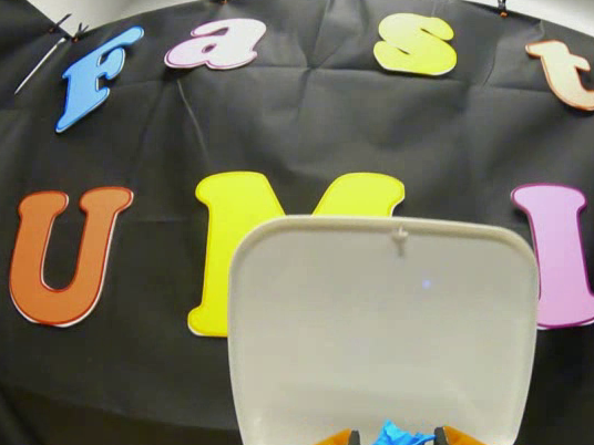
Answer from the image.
- sensor-to-spot at (251, 341) distance: 0.19 meters
- lens-to-spot at (254, 403) distance: 0.18 meters
- farther of the spot at (268, 126) and the spot at (103, 245): the spot at (268, 126)
- estimated depth of the spot at (376, 361): 0.18 meters
- the spot at (272, 149) depth (from camera): 0.62 meters
- the spot at (557, 199) distance from lens: 0.52 meters
- d(the spot at (376, 361), the spot at (557, 199)): 0.56 meters
